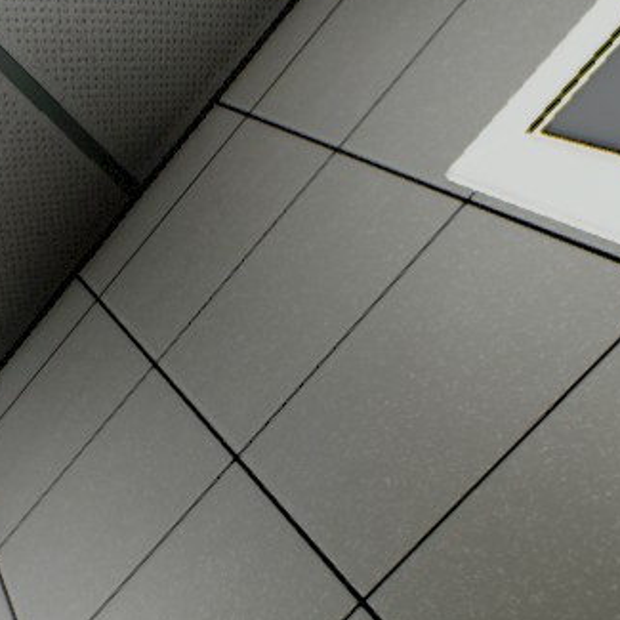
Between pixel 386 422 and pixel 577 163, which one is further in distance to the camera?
pixel 577 163

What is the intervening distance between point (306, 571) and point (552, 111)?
3.84 ft

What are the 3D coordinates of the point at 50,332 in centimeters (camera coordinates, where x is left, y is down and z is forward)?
(98, 9, 220)

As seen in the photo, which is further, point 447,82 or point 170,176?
point 170,176

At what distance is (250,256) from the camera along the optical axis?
1855mm

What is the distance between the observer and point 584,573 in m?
1.02

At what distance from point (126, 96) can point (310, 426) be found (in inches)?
54.1

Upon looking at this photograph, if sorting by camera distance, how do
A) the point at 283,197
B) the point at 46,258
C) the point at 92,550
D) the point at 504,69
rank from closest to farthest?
the point at 92,550 → the point at 504,69 → the point at 283,197 → the point at 46,258

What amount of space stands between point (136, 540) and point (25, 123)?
4.51ft

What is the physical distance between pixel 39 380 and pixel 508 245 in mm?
1574

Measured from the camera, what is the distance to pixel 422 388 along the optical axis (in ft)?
4.43

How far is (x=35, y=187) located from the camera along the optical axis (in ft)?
6.81

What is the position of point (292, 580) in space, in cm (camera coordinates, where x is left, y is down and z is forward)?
(3, 58, 123)

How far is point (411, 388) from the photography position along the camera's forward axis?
136 cm

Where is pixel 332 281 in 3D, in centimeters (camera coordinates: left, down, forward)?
(-5, -6, 164)

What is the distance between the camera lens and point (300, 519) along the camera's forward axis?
1.31 meters

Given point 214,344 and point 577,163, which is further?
point 214,344

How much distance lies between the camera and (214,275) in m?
1.89

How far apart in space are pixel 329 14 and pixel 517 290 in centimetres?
136

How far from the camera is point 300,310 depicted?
164 cm

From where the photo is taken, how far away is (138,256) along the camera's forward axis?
2.16 meters

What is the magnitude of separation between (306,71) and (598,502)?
5.39 feet

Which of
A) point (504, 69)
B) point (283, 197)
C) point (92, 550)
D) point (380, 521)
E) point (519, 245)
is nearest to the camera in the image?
point (380, 521)
